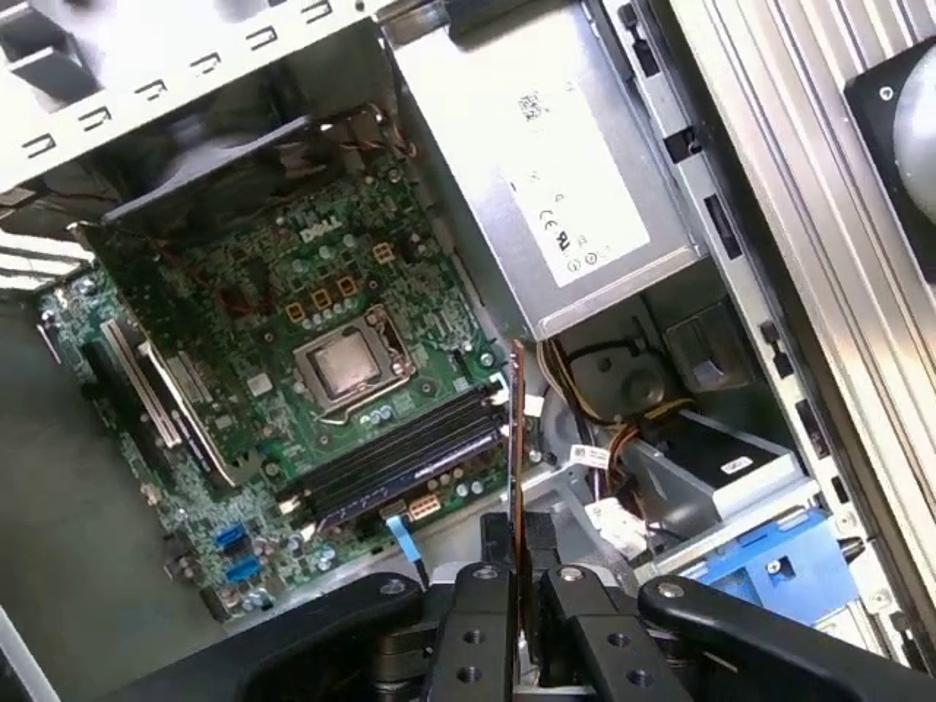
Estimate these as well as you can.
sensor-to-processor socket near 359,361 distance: 37 cm
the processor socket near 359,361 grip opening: 7 cm
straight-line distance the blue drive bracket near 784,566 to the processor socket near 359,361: 26 cm
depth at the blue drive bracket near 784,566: 24 cm
